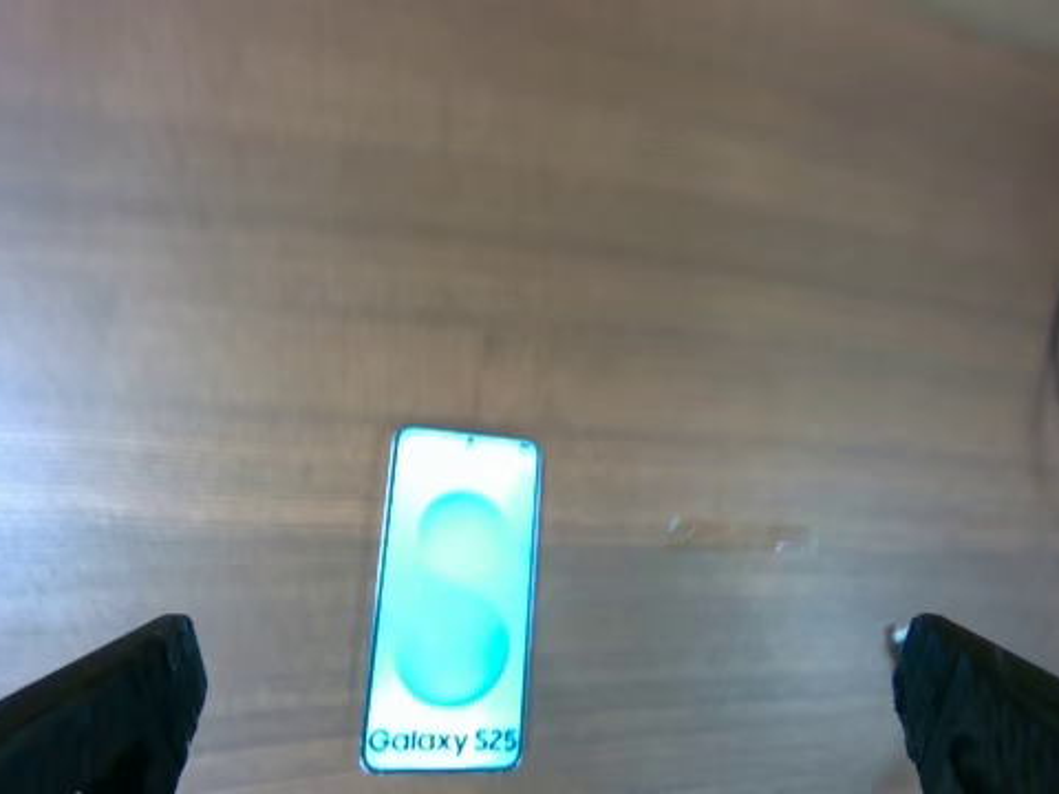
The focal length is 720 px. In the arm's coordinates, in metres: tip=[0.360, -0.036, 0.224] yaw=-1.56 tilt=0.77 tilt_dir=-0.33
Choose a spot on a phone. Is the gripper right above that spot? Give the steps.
Phone: at (453, 609)
Spot straight below the gripper: (386, 603)
Offset right in the image ~ 0.030 m
Offset up in the image ~ -0.003 m
Image right, in the arm's axes = (cos(yaw), sin(yaw)) = (cos(-1.56), sin(-1.56)) = (0.011, -1.000)
Image up, in the arm's axes = (-sin(yaw), cos(yaw)) = (1.000, 0.011)
Move = offset right * image right + offset up * image up = 0.030 * (0.011, -1.000) + (-0.003) * (1.000, 0.011) = (-0.003, -0.030) m
Target = tip + move = (0.360, -0.036) + (-0.003, -0.030) = (0.357, -0.066) m
Length of the move = sqrt((-0.003)**2 + (-0.030)**2) = 0.030 m
Lined up (within 0.02 m)? 0.030 >= 0.02, so no
